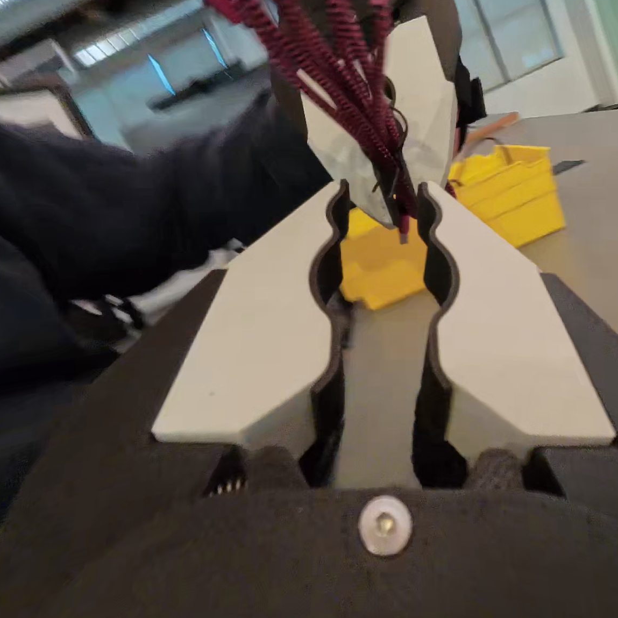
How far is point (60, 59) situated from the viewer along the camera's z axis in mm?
4255

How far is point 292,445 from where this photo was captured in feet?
0.25

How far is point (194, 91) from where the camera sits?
3.62 metres

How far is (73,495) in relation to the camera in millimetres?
67

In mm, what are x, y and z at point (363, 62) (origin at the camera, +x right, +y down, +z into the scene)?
(16, -70, 110)

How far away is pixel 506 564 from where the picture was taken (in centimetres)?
4.9

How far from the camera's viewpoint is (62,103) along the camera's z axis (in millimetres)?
799

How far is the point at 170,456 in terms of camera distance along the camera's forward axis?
6.9 centimetres

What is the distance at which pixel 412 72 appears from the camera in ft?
0.52

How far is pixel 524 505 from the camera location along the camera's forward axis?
0.173 feet

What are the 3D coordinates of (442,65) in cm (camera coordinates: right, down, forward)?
(5.5, -9.9, 15.4)
